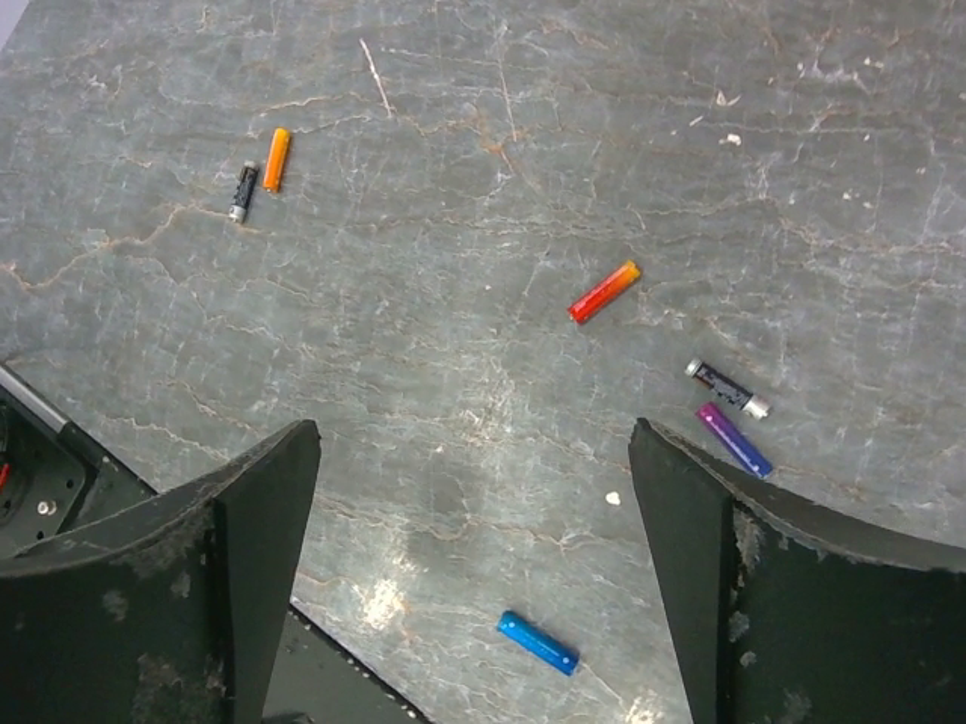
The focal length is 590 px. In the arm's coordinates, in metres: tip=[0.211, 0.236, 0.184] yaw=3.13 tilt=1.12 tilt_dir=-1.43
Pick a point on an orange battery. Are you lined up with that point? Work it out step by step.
Orange battery: at (598, 297)
Spot straight below the gripper: (572, 463)
Gap right in the image ≈ 0.019 m
Gap up in the image ≈ 0.086 m
Image right, in the arm's axes = (cos(yaw), sin(yaw)) = (cos(3.13), sin(3.13)) = (-1.000, 0.012)
Image up, in the arm's axes = (-sin(yaw), cos(yaw)) = (-0.012, -1.000)
Move = gap right × image right + gap up × image up = 0.019 × (-1.000, 0.012) + 0.086 × (-0.012, -1.000) = (-0.020, -0.086) m
New position = tip + move = (0.211, 0.236) + (-0.020, -0.086) = (0.191, 0.150) m
Distance to move = √((-0.020)² + (-0.086)²) = 0.088 m
Lined up (within 0.02 m)? 0.088 ≥ 0.02, so no
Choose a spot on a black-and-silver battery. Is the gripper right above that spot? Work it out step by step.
Black-and-silver battery: at (722, 385)
Spot straight below the gripper: (572, 463)
Gap right in the image ≈ 0.077 m
Gap up in the image ≈ 0.036 m
Image right, in the arm's axes = (cos(yaw), sin(yaw)) = (cos(3.13), sin(3.13)) = (-1.000, 0.012)
Image up, in the arm's axes = (-sin(yaw), cos(yaw)) = (-0.012, -1.000)
Move = gap right × image right + gap up × image up = 0.077 × (-1.000, 0.012) + 0.036 × (-0.012, -1.000) = (-0.077, -0.035) m
New position = tip + move = (0.211, 0.236) + (-0.077, -0.035) = (0.134, 0.201) m
Distance to move = √((-0.077)² + (-0.035)²) = 0.085 m
Lined up (within 0.02 m)? 0.085 ≥ 0.02, so no
